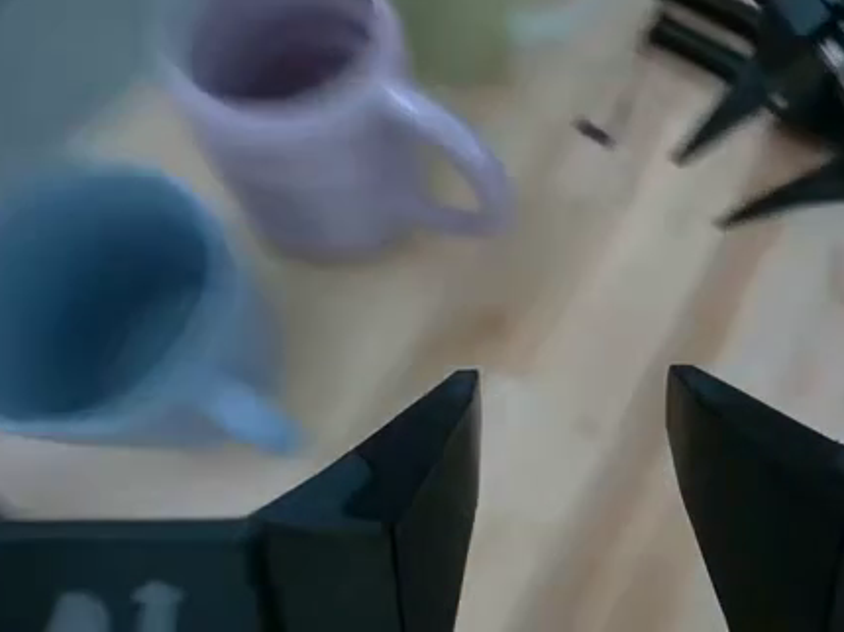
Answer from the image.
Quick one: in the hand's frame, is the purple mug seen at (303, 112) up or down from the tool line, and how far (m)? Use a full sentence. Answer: The TCP, moving up or down in the gripper's own frame to center on the purple mug seen at (303, 112), needs to go 0.038 metres up.
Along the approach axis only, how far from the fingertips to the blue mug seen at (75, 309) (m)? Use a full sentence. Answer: Moving straight along its axis, the tool tip reaches the level of the blue mug seen at (75, 309) after 0.193 metres.
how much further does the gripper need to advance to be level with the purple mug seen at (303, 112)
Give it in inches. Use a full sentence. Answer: The forward offset of the purple mug seen at (303, 112) from the gripper's fingertips along the tool axis is 4.3 inches.
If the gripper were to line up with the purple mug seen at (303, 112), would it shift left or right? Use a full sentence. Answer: In the photo, the purple mug seen at (303, 112) is found to the left of the gripper.
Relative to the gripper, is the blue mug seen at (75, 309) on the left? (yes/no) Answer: Yes
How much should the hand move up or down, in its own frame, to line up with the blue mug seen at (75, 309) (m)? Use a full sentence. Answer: The up/down move of the end effector in its own frame that lines it up with the blue mug seen at (75, 309) is 0.062 metres down.
